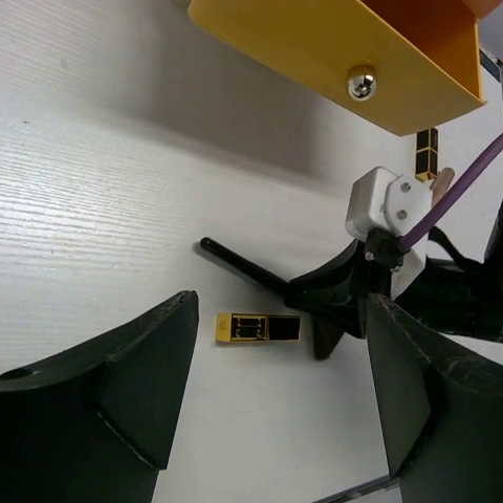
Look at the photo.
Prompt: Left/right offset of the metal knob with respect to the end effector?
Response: Should be 4.8 centimeters to the right.

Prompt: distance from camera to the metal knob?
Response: It's 27.2 centimeters away.

